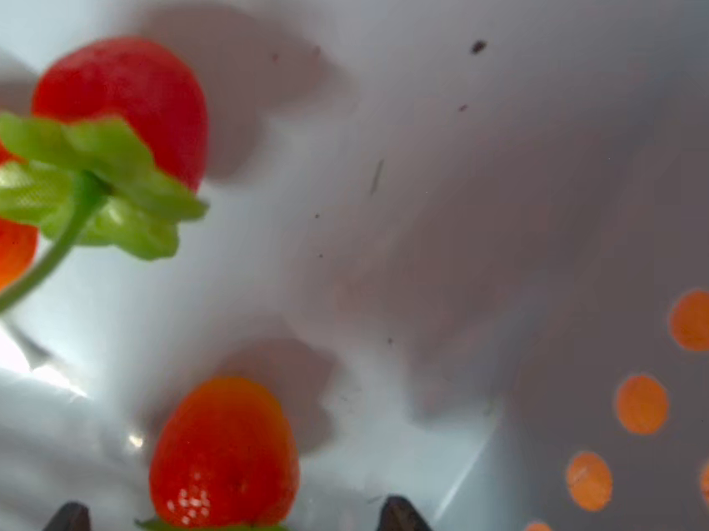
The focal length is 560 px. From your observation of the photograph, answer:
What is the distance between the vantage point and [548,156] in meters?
0.10

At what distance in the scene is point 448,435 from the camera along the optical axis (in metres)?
0.12

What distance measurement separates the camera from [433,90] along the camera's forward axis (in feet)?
0.30

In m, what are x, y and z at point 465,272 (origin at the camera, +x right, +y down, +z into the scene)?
(0.018, 0.001, 0.105)

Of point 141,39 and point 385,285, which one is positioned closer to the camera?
point 141,39

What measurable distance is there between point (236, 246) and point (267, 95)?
0.02m

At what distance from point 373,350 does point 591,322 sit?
0.04m

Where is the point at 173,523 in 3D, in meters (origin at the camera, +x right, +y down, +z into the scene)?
(-0.032, 0.041, 0.096)

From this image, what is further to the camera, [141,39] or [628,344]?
[628,344]

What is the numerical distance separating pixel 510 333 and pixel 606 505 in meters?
0.03

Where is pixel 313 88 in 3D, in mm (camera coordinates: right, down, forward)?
(-7, -26, 86)

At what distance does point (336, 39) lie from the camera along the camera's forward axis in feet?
0.28

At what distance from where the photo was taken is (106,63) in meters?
0.07

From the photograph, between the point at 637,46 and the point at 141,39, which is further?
the point at 637,46

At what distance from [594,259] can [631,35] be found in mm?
35

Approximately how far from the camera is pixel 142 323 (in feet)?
0.31

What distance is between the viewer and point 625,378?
101 mm

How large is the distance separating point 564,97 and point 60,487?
113 millimetres

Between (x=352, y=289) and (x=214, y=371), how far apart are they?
29 millimetres

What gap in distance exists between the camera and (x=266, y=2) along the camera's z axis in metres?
0.08

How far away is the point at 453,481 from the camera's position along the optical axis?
0.407 feet
